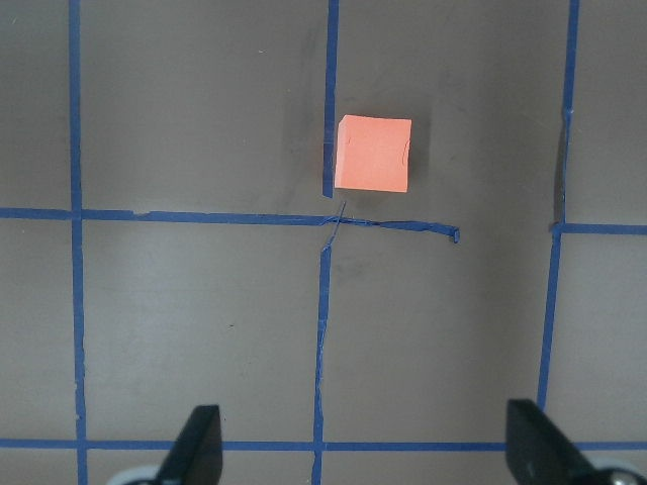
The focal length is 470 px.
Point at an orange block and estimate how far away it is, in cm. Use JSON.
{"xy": [371, 162], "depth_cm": 40.7}
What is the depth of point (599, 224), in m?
0.48
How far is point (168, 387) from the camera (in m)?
0.48
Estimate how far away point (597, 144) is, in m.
0.47
